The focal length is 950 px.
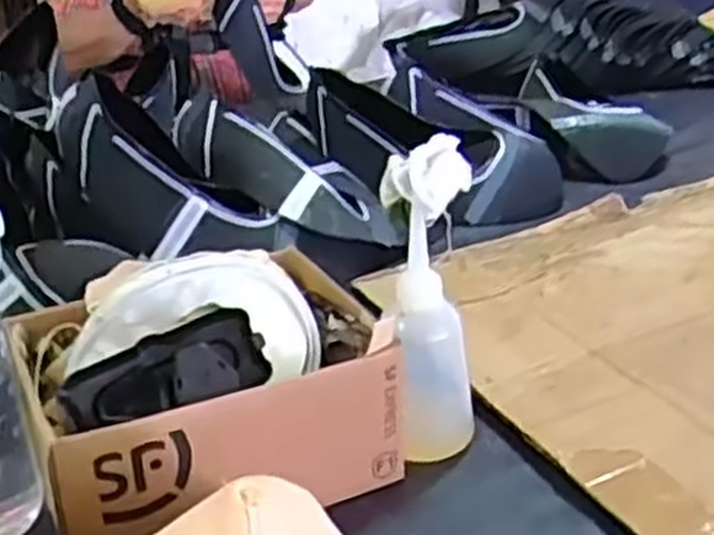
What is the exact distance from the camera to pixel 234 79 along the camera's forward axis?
1.481 metres

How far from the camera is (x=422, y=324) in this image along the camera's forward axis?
60.1 cm

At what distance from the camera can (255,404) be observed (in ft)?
1.731

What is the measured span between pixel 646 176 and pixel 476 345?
41.5cm

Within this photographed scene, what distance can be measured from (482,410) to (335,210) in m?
0.278

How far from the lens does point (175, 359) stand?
1.765ft

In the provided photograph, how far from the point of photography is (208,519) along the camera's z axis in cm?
38.5

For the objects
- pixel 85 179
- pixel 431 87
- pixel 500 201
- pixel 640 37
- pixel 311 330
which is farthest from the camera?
pixel 640 37

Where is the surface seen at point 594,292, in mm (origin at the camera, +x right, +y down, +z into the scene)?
(197, 21, 786)

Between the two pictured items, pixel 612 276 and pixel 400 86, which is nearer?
pixel 612 276

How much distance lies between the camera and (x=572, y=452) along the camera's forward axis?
0.597m

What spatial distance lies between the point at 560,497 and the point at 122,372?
27.0cm

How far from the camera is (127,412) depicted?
0.531 m

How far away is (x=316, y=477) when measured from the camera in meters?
0.565

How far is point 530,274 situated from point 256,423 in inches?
14.26

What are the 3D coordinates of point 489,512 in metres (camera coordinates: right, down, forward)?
(0.080, 0.148, 0.573)

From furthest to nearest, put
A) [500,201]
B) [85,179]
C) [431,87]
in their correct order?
[431,87] > [500,201] > [85,179]

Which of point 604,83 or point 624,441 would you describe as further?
point 604,83

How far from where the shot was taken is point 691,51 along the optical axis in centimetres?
130.5

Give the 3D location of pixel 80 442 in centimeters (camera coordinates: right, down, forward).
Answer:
(-14.1, 9.0, 49.0)

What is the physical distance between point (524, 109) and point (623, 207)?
8.71 inches

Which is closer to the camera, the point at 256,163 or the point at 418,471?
the point at 418,471

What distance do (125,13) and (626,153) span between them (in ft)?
2.311
